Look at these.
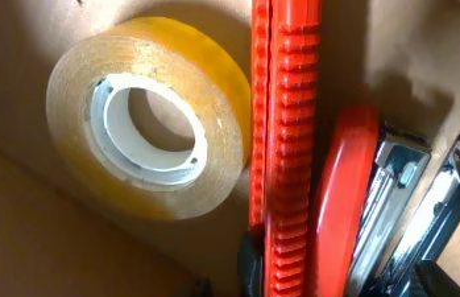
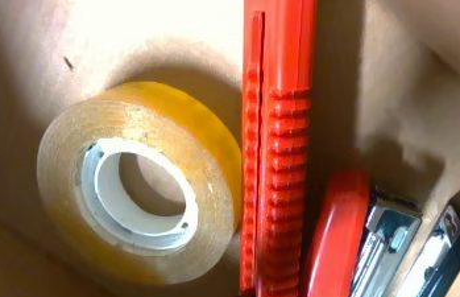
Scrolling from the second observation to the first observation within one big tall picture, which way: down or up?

down

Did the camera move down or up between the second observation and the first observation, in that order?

down

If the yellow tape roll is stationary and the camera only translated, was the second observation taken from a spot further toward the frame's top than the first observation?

yes

